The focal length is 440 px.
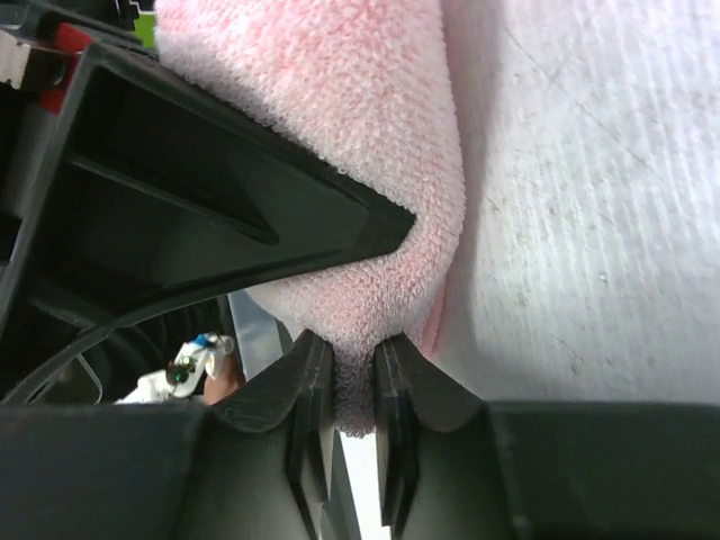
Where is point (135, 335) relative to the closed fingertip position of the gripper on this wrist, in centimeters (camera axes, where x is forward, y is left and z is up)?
(85.1, 50.2, -13.4)

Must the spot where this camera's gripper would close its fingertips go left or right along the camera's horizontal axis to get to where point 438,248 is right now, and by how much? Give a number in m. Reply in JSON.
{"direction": "right", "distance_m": 0.024}

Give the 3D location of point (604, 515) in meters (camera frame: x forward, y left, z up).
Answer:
(0.028, -0.016, -0.016)

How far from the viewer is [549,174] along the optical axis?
9.3 centimetres

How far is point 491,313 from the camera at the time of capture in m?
0.12

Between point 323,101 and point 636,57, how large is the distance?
0.06 meters

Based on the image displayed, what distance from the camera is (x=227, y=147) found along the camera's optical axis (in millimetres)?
101

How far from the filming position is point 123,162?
99 mm

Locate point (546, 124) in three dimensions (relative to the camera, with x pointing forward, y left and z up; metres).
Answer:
(0.092, -0.039, 0.030)

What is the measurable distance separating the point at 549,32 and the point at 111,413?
0.10 metres

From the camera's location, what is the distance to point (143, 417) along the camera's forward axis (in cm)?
3.2

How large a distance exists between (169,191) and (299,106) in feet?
0.12

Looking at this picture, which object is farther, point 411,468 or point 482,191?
point 482,191

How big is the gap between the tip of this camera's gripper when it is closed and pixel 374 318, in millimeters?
34

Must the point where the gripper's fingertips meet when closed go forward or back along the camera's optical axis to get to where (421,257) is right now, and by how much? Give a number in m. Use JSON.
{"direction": "back", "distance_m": 0.034}

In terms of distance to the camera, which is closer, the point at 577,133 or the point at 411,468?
the point at 411,468

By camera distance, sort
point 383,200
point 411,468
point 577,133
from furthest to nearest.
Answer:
point 383,200
point 577,133
point 411,468

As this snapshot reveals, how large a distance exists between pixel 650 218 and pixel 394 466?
6.0 centimetres

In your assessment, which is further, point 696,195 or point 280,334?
point 280,334

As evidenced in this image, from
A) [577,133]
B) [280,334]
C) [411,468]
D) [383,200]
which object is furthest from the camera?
[280,334]

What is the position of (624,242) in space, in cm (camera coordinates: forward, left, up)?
(8.0, -4.9, 0.5)

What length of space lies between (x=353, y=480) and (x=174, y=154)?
0.23m

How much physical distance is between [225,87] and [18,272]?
0.06 m

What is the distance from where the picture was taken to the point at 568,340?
9.7 cm

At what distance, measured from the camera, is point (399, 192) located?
0.357ft

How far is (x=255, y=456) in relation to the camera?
0.04 meters

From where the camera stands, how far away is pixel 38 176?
9.0cm
